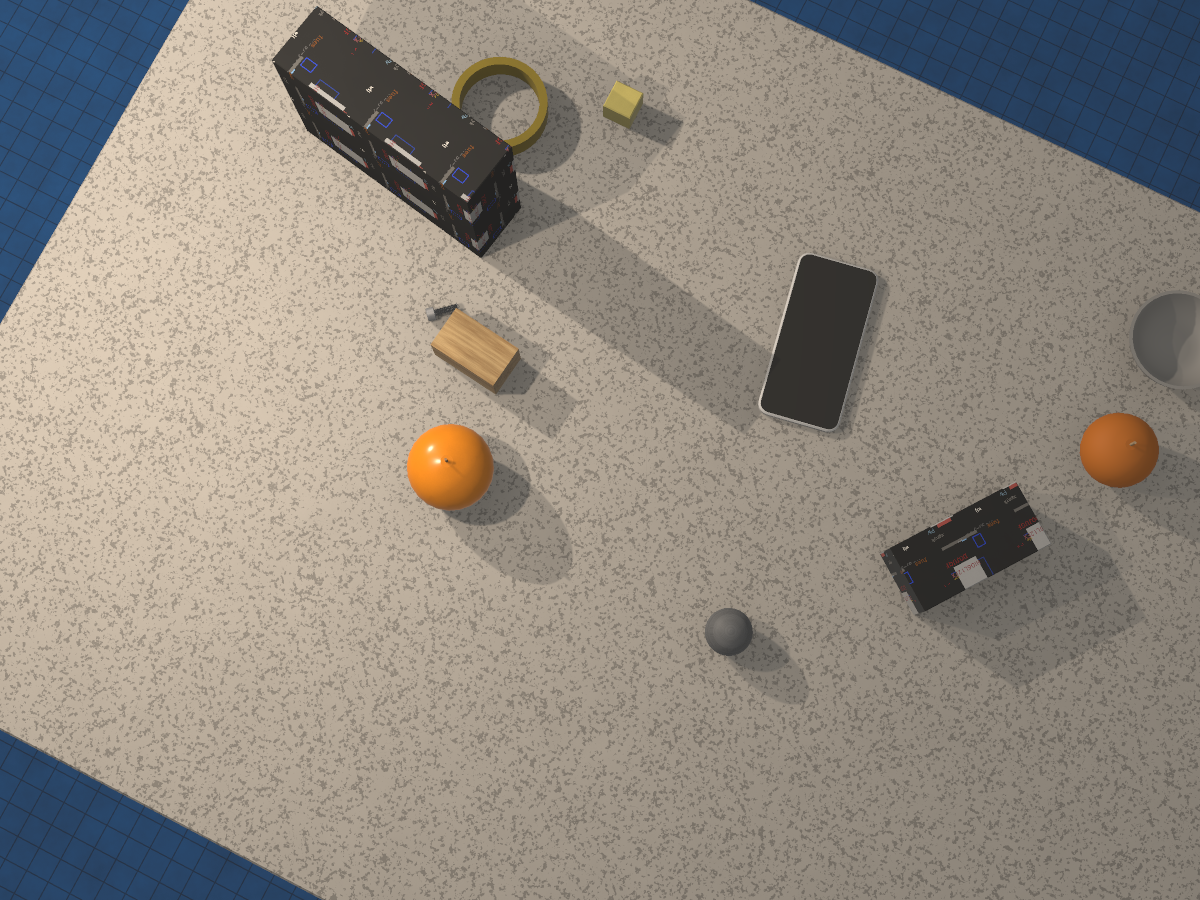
- Could you check if the cube at pixel x=623, y=104 is closer to the camera than 80 centimetres?
- Nope.
- Could you check if the ball at pixel x=728, y=631 is closer to the camera than 100 centimetres?
- Nope.
- Could you check if the box at pixel x=400, y=131 is closer to the camera than 200 centimetres?
- Yep.
- Could you check if pixel x=1194, y=342 is closer to the camera than 300 centimetres?
- Yep.
